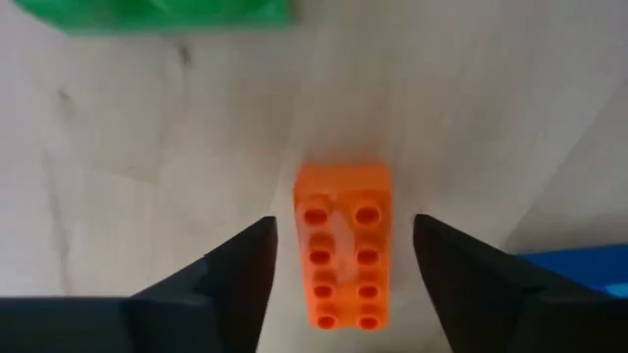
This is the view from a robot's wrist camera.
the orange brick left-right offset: Left: 0.1cm
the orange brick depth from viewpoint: 10.9cm
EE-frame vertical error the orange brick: Down: 0.7cm
